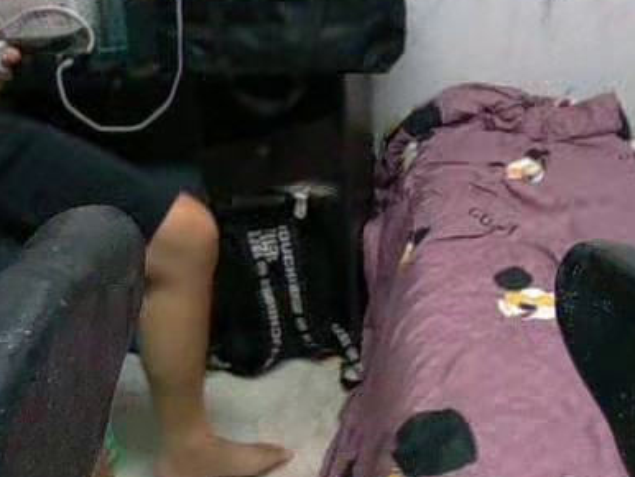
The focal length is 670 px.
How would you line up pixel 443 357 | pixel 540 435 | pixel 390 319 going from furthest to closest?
pixel 390 319
pixel 443 357
pixel 540 435

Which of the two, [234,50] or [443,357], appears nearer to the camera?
[443,357]

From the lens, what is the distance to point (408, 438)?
655 millimetres

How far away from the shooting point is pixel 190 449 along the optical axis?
1.028 m

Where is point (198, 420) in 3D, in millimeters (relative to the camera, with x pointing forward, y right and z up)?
(1019, -181, -274)

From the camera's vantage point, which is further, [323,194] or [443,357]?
[323,194]

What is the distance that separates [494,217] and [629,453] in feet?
3.159

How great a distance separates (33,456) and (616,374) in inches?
2.80

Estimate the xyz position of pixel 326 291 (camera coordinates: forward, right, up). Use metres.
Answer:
(1.323, 0.016, -0.105)

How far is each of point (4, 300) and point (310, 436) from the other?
3.871ft

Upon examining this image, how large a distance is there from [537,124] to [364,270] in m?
0.454

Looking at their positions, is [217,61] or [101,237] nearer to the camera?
[101,237]

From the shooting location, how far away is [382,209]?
1.379 metres

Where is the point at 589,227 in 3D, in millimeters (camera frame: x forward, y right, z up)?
(970, 394, 16)

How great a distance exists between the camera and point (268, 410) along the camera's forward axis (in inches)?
49.65

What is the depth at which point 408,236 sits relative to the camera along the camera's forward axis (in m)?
1.104

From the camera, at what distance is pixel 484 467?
58.6 cm

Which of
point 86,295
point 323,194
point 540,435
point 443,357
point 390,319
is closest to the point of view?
point 86,295

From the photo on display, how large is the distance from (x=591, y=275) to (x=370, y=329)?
1191mm

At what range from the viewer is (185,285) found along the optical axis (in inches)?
36.39

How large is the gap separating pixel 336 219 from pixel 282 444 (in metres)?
0.413

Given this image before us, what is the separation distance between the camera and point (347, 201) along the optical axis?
1.227 metres

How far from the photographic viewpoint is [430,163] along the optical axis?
1.244 metres
